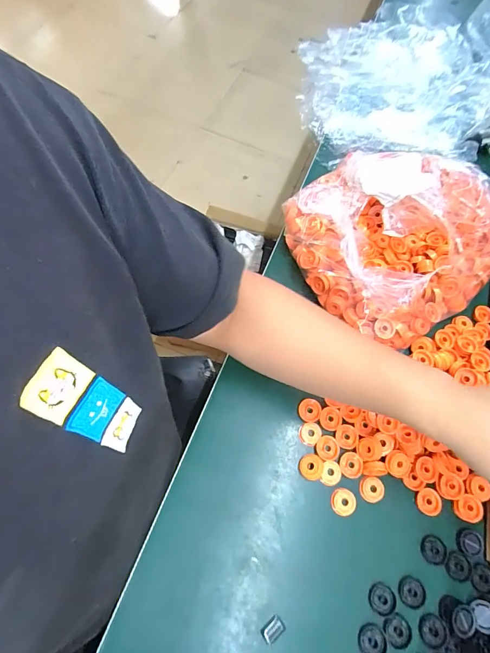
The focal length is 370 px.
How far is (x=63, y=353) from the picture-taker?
0.728ft

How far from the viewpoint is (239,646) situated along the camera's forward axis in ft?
1.147

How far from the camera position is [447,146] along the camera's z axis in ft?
1.793

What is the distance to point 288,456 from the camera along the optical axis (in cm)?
41.0

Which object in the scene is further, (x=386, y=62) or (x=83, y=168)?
(x=386, y=62)

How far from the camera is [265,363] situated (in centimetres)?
35.5

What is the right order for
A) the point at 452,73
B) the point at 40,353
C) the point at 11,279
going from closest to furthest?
the point at 11,279 < the point at 40,353 < the point at 452,73

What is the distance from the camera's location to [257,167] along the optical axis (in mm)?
1541

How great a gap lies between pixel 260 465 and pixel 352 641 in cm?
17.2

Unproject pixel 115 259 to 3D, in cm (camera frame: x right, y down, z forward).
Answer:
(-8.0, -4.3, 23.3)

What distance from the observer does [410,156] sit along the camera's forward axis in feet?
1.471

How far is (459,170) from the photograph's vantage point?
0.424 m

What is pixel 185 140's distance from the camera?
1.739m

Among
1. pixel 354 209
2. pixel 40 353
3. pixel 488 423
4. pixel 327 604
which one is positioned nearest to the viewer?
pixel 40 353

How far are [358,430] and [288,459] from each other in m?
0.086

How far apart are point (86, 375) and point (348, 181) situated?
0.404 metres

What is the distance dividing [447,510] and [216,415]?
271 millimetres

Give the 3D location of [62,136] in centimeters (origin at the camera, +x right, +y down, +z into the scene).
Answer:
(-9.6, -10.2, 19.7)

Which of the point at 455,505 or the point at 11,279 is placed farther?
the point at 455,505

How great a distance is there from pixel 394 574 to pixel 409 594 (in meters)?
0.020

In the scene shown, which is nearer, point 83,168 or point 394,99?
point 83,168

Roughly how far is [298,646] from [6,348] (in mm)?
362

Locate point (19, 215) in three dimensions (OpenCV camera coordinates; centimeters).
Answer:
(-10.9, -5.5, 18.5)
